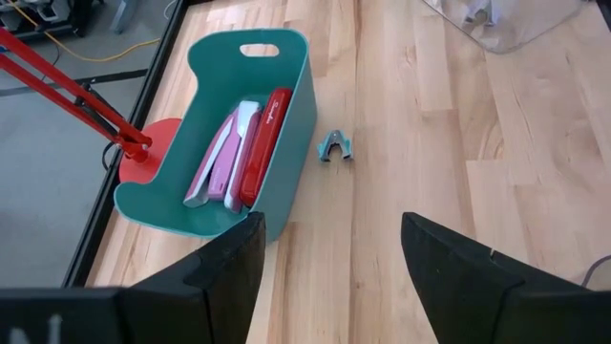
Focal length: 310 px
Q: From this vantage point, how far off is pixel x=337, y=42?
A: 527 mm.
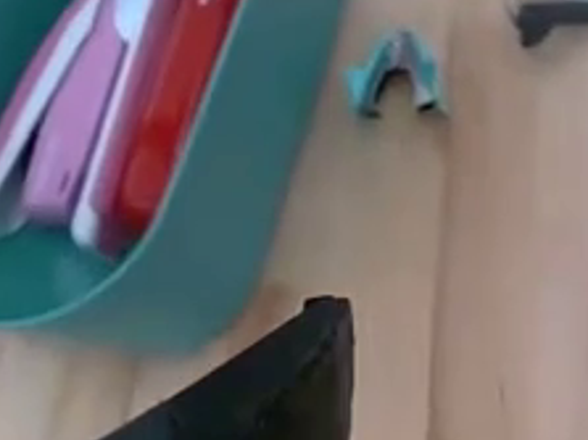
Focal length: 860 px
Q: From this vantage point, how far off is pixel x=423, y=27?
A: 437 mm.
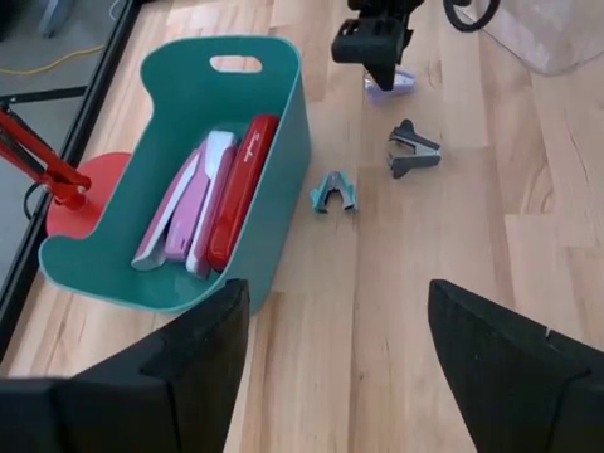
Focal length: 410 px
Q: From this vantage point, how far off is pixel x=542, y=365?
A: 63 mm.
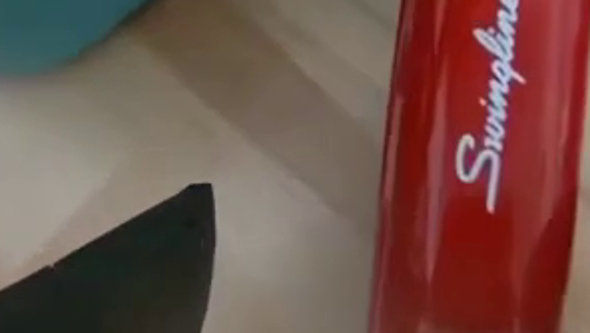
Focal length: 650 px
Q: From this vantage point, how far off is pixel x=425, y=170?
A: 100 mm.
